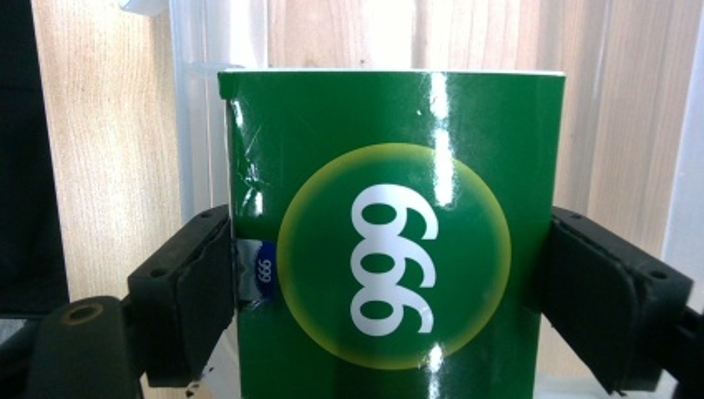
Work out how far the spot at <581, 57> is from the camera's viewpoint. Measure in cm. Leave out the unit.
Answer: 18.8
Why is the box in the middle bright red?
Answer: The box isn't red; it's dark green.
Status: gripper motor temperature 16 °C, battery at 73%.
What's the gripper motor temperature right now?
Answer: 16 °C
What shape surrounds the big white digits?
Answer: A circle with a yellowish-green edge
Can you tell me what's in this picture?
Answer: A green box printed with 999 sits between two black gripper fingers, with a clear plastic container and light wood behind it.
